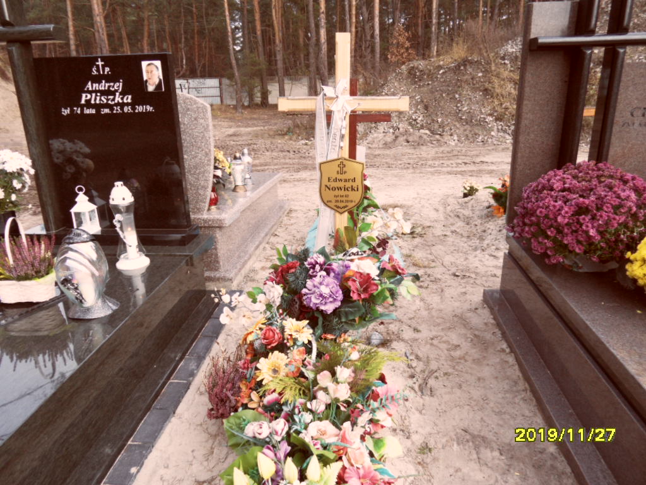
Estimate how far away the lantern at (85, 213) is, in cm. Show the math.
Endpoints: (80, 185), (90, 233)
Real size ~ 32.1 cm
Size in pixels = sqrt((90 - 80)**2 + (233 - 185)**2) = 49 px
Focal length ~ 450 px
Depth = focal length * real size / size in pixels = 450 * 32.1 / 49 = 294.8 cm
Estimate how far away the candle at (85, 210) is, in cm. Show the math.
Endpoints: (80, 185), (90, 233)
Real size ~ 32.2 cm
Size in pixels = sqrt((90 - 80)**2 + (233 - 185)**2) = 49 px
Depth = focal length * real size / size in pixels = 450 * 32.2 / 49 = 295.7 cm
